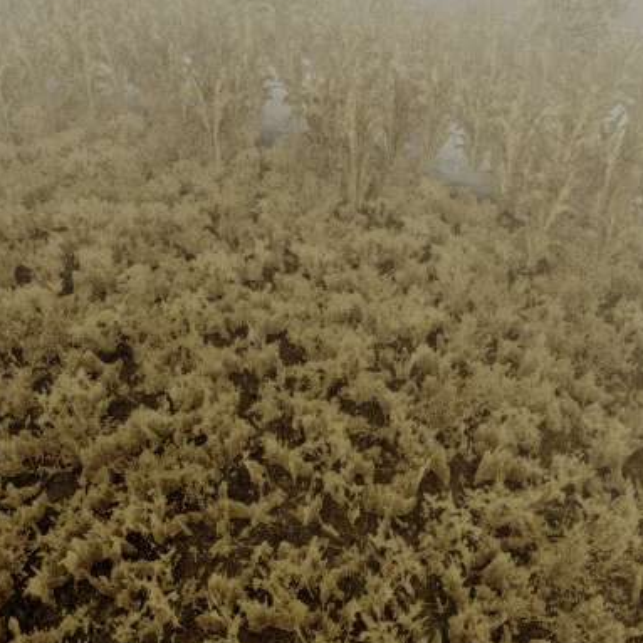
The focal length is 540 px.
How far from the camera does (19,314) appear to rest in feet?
20.3

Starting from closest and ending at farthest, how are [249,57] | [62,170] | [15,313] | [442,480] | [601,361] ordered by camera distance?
[442,480], [601,361], [15,313], [62,170], [249,57]

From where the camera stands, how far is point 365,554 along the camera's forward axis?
4.85 meters

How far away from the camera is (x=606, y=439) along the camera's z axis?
5.28m

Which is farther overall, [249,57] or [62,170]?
[249,57]

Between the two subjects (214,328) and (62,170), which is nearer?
(214,328)

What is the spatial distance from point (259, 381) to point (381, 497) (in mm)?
1874

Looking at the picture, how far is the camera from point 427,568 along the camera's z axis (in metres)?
4.78

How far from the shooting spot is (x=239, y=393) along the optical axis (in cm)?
564

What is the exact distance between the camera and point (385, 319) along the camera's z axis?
6102 mm

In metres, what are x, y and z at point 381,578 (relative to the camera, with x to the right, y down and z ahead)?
(0.48, 2.02, 4.73)

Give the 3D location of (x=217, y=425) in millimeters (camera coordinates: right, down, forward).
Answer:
(-1007, 956, 5385)

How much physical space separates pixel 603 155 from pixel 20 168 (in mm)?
8774

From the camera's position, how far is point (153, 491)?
4754mm

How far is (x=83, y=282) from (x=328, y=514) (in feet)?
13.5

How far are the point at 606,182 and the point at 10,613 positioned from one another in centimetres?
814

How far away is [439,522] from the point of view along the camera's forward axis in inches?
198

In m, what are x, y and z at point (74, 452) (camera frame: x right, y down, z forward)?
(-2.26, 1.15, 5.12)

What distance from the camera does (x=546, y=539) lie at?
4.72m

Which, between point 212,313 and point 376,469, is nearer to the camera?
point 376,469

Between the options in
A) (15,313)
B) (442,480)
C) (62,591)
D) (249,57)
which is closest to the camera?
(62,591)

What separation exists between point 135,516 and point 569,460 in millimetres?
3868

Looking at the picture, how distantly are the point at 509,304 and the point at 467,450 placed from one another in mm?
1876
